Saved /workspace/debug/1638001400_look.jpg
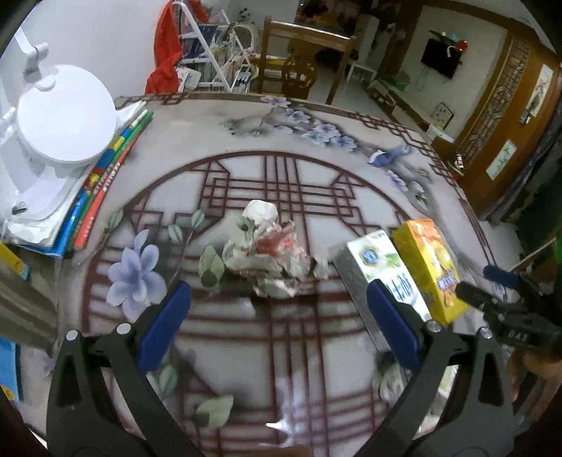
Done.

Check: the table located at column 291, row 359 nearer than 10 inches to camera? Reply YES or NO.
YES
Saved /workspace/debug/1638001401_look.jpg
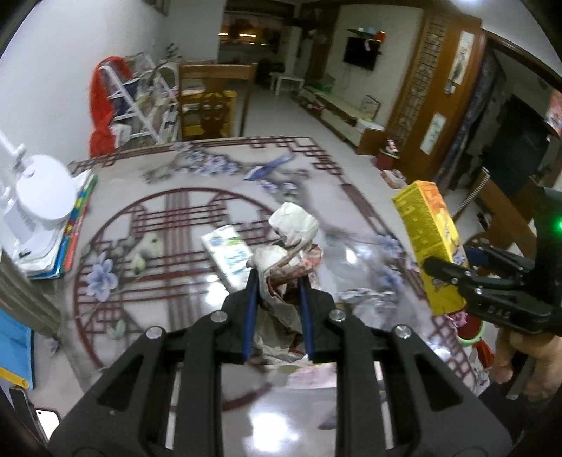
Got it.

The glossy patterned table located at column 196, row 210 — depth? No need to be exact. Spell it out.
sixteen inches
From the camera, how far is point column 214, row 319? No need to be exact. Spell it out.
three inches
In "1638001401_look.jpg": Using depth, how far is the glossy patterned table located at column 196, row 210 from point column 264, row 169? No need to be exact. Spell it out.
nine inches
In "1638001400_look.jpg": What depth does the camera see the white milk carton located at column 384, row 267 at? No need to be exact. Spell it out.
seven inches
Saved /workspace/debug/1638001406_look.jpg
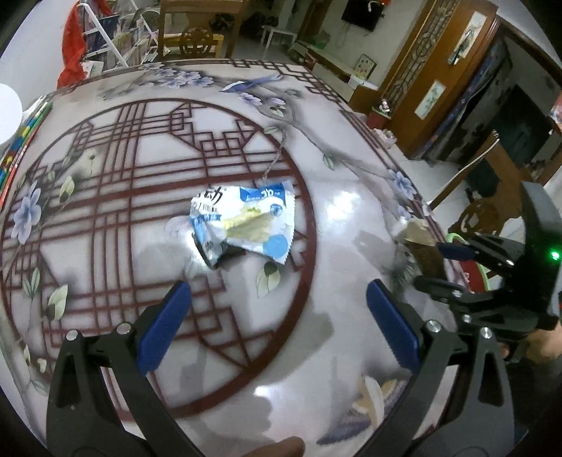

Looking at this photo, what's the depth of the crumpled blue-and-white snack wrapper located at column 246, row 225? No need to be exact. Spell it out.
seven inches
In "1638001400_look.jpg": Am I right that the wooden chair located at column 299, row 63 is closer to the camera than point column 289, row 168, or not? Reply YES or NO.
NO
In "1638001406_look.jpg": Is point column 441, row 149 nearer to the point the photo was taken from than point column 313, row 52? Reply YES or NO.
YES
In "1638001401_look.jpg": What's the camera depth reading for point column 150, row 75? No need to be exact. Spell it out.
forty-three inches
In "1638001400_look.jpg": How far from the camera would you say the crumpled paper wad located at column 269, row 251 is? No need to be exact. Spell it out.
six inches
